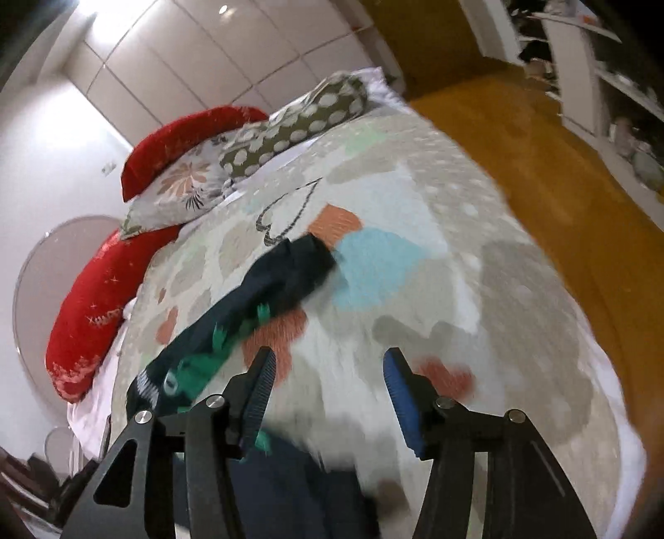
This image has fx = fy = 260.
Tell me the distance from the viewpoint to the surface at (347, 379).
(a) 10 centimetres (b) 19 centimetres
(b) 19 centimetres
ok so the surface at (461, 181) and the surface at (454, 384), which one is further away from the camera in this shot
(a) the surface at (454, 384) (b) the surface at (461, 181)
(b) the surface at (461, 181)
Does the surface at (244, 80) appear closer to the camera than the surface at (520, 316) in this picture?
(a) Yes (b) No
(b) No
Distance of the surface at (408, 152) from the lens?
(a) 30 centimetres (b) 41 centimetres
(a) 30 centimetres
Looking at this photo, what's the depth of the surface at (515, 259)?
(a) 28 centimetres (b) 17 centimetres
(b) 17 centimetres
